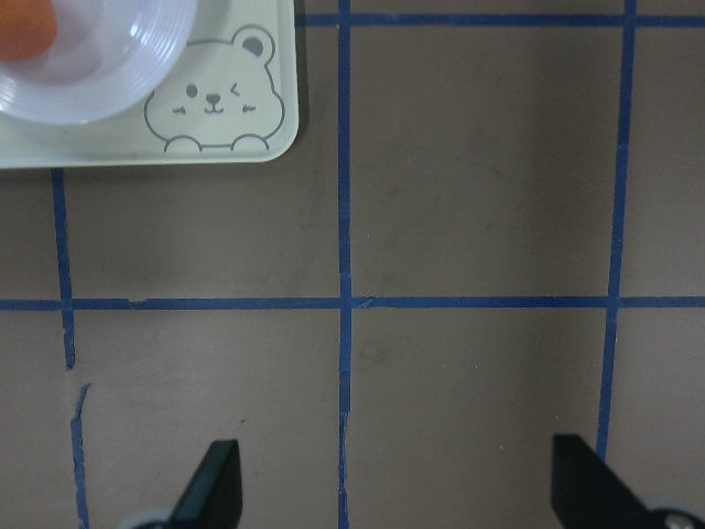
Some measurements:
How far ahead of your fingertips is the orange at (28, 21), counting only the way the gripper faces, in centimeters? 24.7 centimeters ahead.
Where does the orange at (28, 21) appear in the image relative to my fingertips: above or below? The orange at (28, 21) appears above the fingertips in the image.
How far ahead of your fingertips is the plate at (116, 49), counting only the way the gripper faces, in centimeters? 27.9 centimeters ahead.
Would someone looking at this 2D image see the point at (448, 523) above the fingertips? No.
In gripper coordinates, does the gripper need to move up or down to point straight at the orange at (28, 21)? It's up in the gripper's frame.
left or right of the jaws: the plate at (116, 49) Looks like left.
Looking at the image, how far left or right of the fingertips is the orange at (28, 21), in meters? About 0.262 meters left.
